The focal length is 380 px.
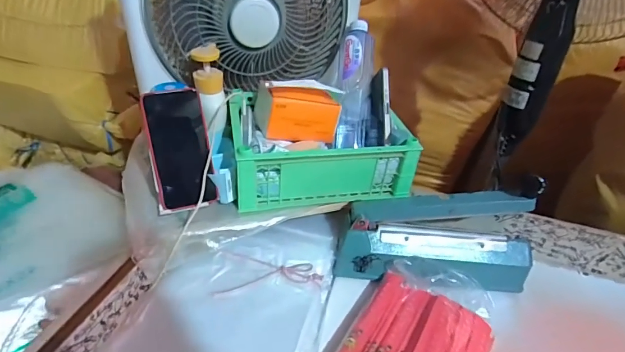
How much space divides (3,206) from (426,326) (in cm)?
84.4

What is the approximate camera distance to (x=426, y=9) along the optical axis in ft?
2.875

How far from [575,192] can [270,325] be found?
0.706m

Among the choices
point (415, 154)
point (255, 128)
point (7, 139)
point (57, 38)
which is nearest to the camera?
point (415, 154)

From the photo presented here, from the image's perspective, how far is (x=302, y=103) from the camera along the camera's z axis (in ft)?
1.948

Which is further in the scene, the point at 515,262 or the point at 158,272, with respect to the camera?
the point at 515,262

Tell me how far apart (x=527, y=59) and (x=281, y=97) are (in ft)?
1.403

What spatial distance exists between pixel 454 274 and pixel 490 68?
58.6cm

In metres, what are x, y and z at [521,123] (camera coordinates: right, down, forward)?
(0.386, -0.097, 0.706)

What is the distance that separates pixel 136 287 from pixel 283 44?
1.457ft

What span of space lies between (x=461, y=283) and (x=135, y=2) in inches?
25.44

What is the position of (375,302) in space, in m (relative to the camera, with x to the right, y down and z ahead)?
(0.092, 0.182, 0.548)

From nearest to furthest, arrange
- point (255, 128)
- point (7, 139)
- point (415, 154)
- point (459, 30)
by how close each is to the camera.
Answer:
point (415, 154)
point (255, 128)
point (459, 30)
point (7, 139)

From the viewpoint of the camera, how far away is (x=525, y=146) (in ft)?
3.384

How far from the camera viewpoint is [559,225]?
0.653 metres

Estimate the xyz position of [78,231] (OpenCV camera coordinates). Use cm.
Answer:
(-48.3, 11.5, 77.6)

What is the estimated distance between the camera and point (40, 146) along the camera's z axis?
1.202 metres

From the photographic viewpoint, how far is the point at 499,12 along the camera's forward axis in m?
0.729

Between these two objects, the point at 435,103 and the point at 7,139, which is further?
the point at 7,139

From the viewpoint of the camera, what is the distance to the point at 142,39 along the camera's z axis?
1.981 feet

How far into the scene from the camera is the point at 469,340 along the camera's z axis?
49.4cm

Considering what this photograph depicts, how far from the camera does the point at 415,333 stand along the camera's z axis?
49.8 centimetres

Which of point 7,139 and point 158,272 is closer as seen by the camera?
point 158,272
